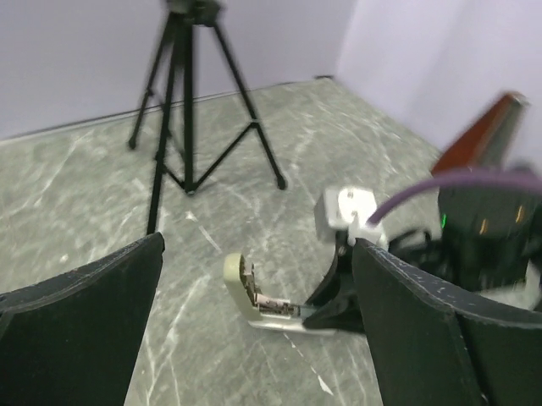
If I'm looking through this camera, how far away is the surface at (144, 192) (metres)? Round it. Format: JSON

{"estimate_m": 0.53}

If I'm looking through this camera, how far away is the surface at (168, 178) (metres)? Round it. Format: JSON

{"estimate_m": 0.56}

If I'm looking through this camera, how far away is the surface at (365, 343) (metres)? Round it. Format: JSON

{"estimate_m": 0.42}

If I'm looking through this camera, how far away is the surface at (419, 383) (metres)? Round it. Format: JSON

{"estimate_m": 0.08}

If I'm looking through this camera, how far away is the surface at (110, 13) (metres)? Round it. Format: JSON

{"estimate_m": 0.56}

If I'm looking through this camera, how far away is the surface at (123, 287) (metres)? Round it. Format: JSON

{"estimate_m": 0.11}

